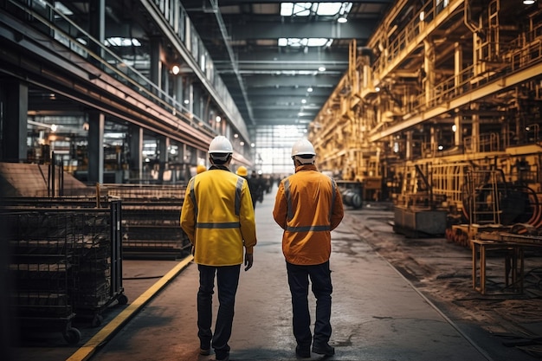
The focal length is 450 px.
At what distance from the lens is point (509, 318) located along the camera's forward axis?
532 centimetres

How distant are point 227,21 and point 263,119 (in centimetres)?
4536

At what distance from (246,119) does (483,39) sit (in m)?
58.1

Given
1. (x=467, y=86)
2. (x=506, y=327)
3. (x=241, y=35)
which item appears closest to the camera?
(x=506, y=327)

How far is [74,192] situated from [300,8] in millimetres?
18776

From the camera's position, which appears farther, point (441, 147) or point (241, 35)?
point (241, 35)

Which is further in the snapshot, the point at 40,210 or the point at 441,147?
the point at 441,147

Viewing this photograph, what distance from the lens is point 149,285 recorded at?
6742 millimetres

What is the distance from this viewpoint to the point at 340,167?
138ft

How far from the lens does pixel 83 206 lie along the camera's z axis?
257 inches

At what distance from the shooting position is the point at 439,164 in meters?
17.6

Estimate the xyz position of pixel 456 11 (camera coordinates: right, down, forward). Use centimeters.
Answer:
(680, -618, 1661)

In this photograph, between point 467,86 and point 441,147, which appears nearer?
point 467,86

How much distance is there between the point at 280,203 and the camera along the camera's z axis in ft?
14.0

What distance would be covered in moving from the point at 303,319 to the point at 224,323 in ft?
2.30

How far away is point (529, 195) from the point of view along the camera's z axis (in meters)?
12.8

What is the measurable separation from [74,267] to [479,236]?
5.49 metres

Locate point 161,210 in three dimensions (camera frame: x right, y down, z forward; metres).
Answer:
(-2.22, 0.62, 9.22)

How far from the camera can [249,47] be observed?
34156mm

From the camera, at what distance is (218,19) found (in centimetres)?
2439

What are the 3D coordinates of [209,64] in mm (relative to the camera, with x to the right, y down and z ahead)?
(-4539, -8507, 33281)

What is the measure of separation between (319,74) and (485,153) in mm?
28916

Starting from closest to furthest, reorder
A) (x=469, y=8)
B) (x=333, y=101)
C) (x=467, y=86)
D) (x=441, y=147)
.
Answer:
(x=469, y=8) < (x=467, y=86) < (x=441, y=147) < (x=333, y=101)
